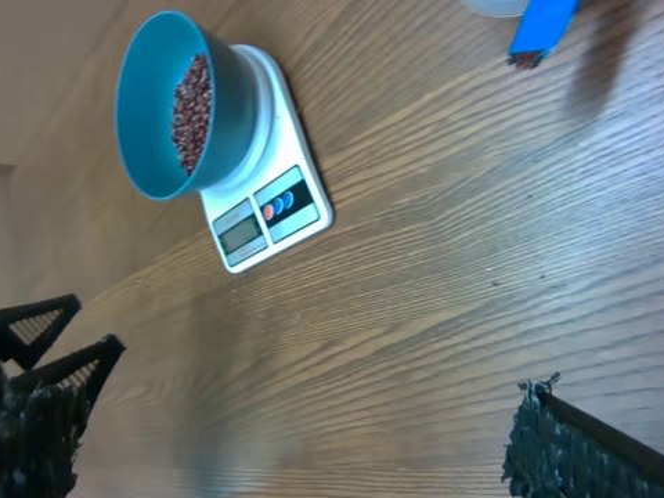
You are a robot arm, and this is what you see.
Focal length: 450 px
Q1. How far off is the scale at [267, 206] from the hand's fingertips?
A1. about 356 mm

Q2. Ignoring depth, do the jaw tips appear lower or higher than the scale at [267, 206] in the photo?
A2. lower

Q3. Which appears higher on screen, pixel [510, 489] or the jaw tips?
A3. the jaw tips

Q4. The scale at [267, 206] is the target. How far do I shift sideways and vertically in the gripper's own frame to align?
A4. 36 mm left / 76 mm down

